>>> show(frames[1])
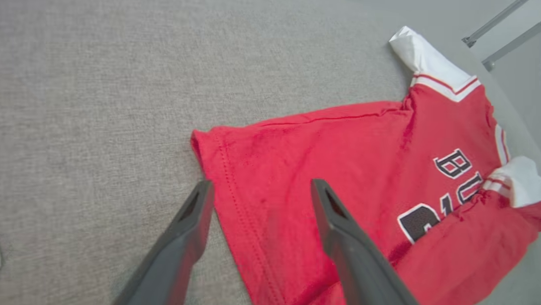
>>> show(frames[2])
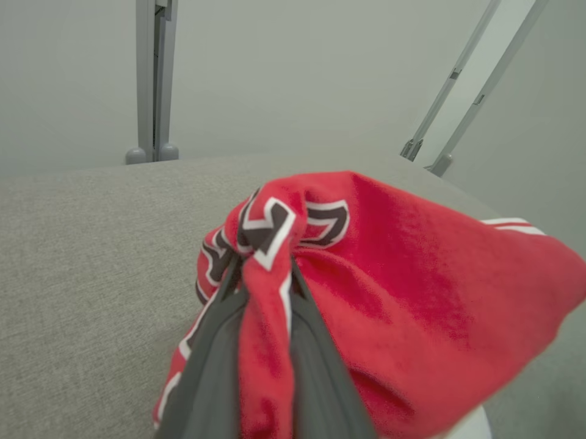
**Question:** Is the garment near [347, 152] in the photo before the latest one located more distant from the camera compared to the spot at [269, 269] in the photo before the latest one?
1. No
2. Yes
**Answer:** 2

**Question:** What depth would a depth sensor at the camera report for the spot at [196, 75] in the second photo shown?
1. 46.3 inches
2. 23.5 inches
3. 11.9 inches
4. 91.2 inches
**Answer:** 2

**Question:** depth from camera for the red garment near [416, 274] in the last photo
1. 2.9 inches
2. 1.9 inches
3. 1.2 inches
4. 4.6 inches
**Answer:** 4

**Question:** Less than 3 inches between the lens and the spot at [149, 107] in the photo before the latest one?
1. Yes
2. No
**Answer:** 2

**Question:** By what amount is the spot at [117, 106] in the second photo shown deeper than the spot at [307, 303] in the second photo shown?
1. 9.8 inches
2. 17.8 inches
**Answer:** 2

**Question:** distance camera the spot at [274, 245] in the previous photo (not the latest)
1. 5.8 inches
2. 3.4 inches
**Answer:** 1

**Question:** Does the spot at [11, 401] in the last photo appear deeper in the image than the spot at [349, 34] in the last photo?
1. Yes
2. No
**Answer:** 2

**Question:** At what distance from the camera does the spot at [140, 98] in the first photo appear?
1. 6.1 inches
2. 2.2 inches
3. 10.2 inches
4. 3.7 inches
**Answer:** 1

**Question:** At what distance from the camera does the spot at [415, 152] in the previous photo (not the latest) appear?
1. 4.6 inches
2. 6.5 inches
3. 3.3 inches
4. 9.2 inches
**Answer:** 4

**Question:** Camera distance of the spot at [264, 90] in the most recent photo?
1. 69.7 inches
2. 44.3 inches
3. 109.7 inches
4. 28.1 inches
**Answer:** 4

